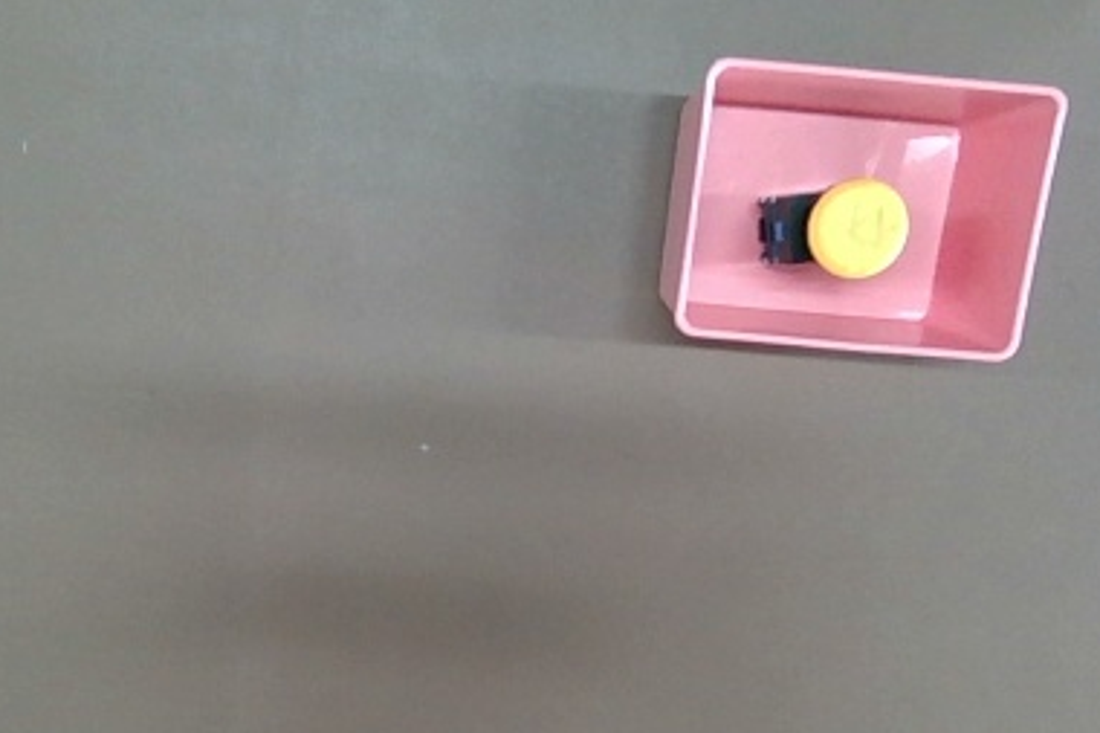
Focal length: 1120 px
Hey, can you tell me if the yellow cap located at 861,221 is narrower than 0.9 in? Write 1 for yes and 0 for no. 0
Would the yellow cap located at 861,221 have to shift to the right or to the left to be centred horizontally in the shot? left
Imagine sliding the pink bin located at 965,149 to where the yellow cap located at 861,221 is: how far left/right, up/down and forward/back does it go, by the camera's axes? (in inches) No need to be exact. 3 left, 2 down, 3 back
